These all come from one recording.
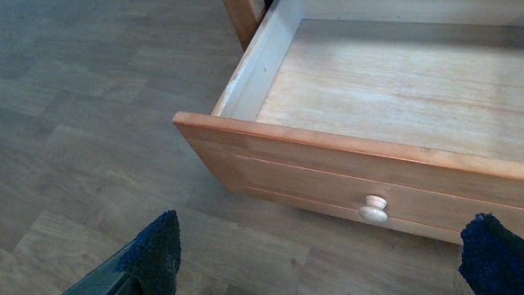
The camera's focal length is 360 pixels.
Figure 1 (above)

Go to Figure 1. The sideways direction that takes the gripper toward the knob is right.
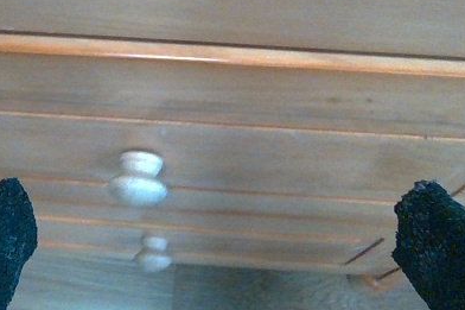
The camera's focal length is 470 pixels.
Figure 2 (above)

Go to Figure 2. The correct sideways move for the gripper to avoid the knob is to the right.
